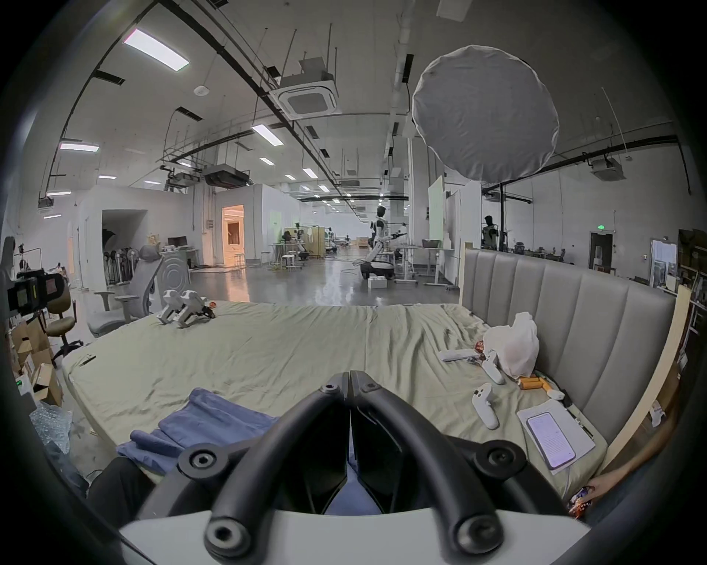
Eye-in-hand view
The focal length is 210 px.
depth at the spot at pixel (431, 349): 70.6 cm
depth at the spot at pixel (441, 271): 457.1 cm
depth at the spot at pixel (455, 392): 48.0 cm
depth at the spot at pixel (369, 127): 584.6 cm
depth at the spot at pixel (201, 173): 542.1 cm
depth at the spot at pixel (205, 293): 338.9 cm
